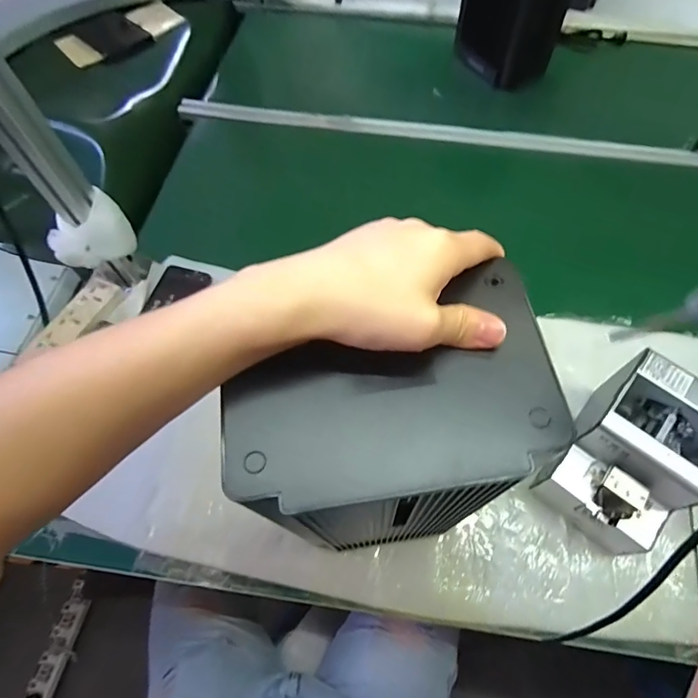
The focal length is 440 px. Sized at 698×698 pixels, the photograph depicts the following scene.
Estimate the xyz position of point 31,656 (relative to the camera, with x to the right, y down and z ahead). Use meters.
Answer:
(-0.881, 0.863, 1.252)

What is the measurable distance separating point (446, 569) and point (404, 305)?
42.4 centimetres

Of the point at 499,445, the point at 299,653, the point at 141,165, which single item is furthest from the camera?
the point at 141,165

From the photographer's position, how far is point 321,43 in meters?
1.119

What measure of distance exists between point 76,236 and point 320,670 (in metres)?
0.698

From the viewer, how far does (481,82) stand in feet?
3.302

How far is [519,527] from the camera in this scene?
53.1 centimetres

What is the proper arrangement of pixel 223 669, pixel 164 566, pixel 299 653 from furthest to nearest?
1. pixel 299 653
2. pixel 223 669
3. pixel 164 566

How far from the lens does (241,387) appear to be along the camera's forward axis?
0.826ft

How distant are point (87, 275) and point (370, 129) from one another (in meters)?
0.608

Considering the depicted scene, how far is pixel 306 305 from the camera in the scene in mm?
223

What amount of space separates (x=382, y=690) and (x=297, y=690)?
109 mm

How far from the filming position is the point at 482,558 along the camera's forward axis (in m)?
0.516

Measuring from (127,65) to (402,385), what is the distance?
3.973ft

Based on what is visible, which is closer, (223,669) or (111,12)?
(223,669)

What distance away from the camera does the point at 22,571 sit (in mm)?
1309

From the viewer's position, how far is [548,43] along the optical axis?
3.147ft

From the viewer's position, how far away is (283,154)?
0.933 meters

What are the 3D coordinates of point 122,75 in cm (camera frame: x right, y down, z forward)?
(-51.6, -62.4, 108.2)

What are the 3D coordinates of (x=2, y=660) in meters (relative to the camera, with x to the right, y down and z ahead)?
(-0.955, 0.867, 1.247)

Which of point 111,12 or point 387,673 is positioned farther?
point 111,12

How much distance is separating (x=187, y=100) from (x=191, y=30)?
31.4cm

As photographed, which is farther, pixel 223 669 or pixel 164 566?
pixel 223 669
